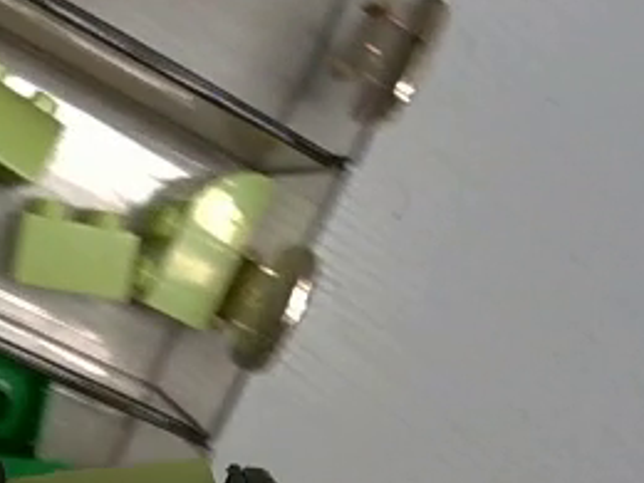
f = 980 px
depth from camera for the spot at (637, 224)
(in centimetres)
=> roughly 37.2 centimetres
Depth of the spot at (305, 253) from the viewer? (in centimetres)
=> roughly 25.7 centimetres
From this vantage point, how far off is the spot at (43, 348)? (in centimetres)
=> roughly 28.8 centimetres
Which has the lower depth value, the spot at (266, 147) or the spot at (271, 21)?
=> the spot at (266, 147)
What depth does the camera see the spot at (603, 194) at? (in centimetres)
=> roughly 36.6 centimetres
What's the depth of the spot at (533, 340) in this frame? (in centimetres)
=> roughly 35.9 centimetres
